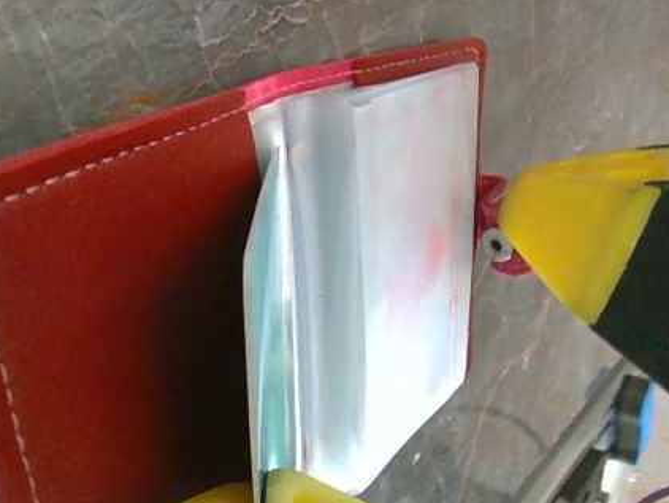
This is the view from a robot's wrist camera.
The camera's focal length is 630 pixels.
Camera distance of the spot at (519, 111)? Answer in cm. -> 22.4 centimetres
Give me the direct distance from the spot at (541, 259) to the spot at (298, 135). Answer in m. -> 0.077 metres
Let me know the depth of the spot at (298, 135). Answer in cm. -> 11.6 centimetres
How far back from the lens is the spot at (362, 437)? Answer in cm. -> 14.0 centimetres
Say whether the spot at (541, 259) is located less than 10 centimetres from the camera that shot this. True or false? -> false
